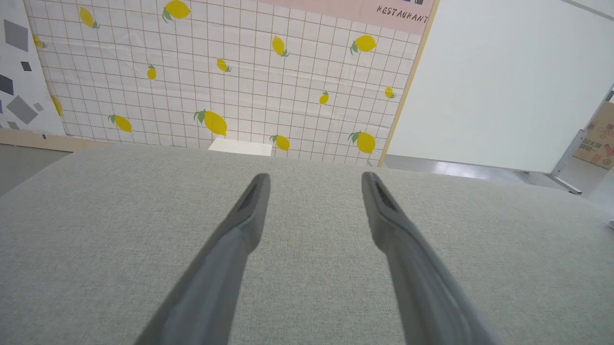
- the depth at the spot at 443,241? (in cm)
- I'd say 28.4 centimeters.
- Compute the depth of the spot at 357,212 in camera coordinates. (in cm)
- Maybe 31.1 centimeters.
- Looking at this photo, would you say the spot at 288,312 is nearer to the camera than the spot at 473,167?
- yep
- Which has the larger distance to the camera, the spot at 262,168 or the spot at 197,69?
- The farther one is the spot at 197,69.
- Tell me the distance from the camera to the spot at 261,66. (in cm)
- 79.8 centimeters, roughly.
